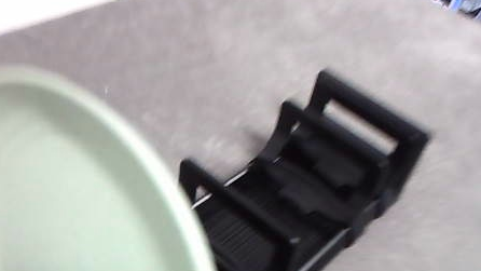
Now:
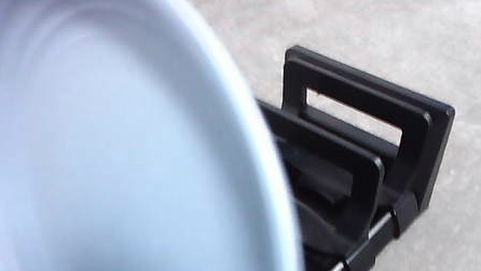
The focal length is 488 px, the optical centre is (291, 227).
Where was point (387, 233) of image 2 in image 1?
[373, 213]
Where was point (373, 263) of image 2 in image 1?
[363, 232]
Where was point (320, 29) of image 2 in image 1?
[323, 45]
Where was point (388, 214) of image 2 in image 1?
[376, 200]
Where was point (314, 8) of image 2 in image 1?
[317, 25]
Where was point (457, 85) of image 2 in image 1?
[423, 111]
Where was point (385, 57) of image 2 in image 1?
[372, 79]
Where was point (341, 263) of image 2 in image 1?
[345, 228]
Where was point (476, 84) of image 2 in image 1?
[436, 112]
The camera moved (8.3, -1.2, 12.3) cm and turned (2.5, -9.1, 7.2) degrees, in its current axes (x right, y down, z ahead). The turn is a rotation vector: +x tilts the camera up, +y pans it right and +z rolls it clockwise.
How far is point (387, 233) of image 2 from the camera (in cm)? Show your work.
Match in image 1: (373, 213)
Lens distortion: small
Without the rotation = (373, 213) rotated by (-2.5, 9.1, -7.2) degrees = (454, 219)
Parallax in x = 454 - 387 = 67 px
Pixels from centre = 454 - 291 = 163 px
Depth = (focal length * move right - pixels from centre * move ahead) / parallax = (488 * 8.3 - 163 * 12.3) / 67 = (4050.4 - 2004.9) / 67 = 2045.5 / 67 = 30.5 cm
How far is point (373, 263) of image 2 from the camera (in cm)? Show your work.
Match in image 1: (363, 232)
Lens distortion: small
Without the rotation = (363, 232) rotated by (-2.5, 9.1, -7.2) degrees = (446, 239)
Parallax in x = 446 - 373 = 73 px
Pixels from centre = 446 - 291 = 155 px
Depth = (focal length * move right - pixels from centre * move ahead) / parallax = (488 * 8.3 - 155 * 12.3) / 73 = (4050.4 - 1906.5) / 73 = 2143.9 / 73 = 29.4 cm
